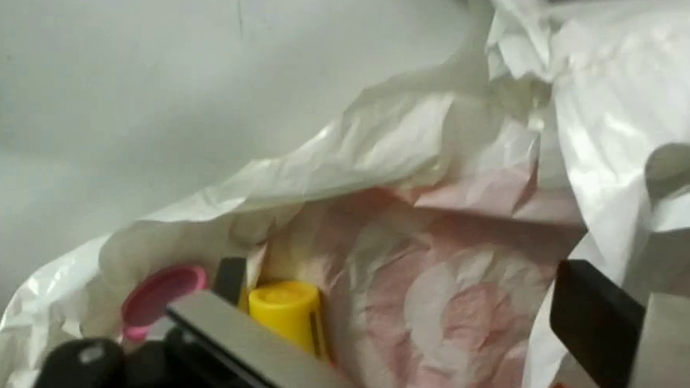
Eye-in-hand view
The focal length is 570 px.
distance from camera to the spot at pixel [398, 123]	27.3 centimeters
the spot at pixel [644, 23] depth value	17.4 centimeters
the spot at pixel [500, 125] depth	29.9 centimeters
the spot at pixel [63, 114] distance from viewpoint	28.2 centimeters
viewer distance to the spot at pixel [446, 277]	32.3 centimeters
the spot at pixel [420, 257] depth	32.3 centimeters
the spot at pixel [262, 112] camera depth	29.1 centimeters
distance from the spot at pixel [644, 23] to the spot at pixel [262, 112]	17.4 centimeters
